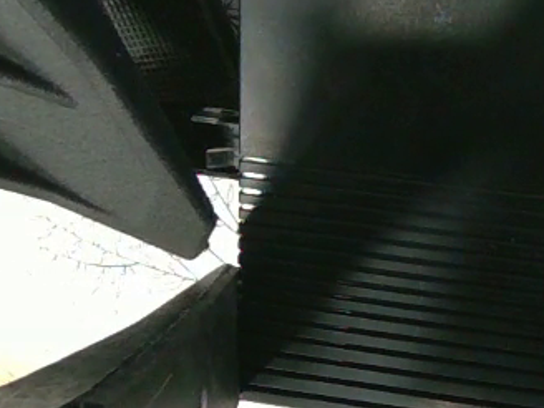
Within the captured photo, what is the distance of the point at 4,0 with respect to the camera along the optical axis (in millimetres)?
111

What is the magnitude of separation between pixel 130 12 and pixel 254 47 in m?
0.03

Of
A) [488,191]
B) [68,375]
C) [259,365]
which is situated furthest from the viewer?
[259,365]

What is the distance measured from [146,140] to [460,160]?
2.03 inches

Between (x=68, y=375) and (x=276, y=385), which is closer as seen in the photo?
(x=68, y=375)

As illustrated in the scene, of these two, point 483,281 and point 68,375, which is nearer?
point 68,375

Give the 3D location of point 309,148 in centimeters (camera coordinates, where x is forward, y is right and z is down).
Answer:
(12.4, 0.7, -0.9)

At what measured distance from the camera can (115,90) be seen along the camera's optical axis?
4.61 inches

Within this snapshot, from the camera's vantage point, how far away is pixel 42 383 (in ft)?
0.30

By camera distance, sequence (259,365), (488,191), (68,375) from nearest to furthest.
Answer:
1. (68,375)
2. (488,191)
3. (259,365)

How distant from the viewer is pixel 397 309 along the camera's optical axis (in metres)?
0.13

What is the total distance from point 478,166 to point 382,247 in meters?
0.02

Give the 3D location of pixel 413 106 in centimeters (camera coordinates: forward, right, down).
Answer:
(11.5, 2.3, -1.6)

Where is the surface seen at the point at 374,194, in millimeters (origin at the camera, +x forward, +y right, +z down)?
(123, 18, -2)

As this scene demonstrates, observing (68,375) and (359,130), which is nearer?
(68,375)

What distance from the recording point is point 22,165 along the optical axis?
13.5cm

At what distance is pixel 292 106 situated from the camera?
0.12 m

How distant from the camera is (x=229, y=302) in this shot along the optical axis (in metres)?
0.14

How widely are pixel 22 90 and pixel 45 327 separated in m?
0.11

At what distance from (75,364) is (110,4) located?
0.240 ft

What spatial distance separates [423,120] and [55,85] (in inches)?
2.28

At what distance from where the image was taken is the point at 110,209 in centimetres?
13.7

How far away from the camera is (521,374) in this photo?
0.12 m
